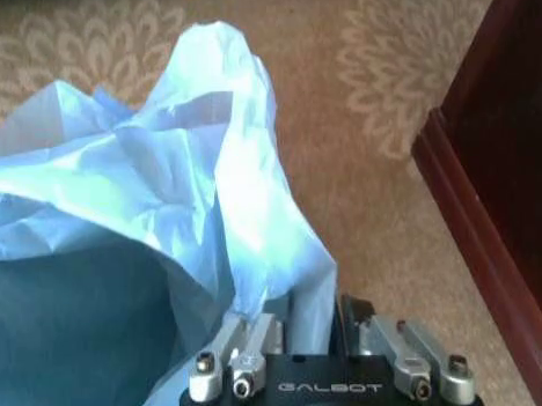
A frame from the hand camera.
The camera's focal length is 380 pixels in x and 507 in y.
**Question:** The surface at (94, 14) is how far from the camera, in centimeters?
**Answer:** 66.0

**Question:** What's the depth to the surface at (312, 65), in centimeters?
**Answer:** 66.0

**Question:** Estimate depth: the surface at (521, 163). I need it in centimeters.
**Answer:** 43.2

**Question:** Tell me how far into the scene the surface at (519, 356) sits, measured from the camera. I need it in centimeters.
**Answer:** 46.3

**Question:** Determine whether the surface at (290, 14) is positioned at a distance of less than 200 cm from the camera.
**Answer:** Yes.

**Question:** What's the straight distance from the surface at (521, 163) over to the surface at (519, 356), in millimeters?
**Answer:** 188

